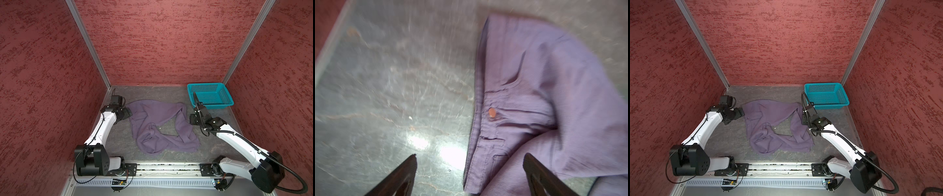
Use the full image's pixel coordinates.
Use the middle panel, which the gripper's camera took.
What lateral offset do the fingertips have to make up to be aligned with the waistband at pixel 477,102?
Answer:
16mm to the right.
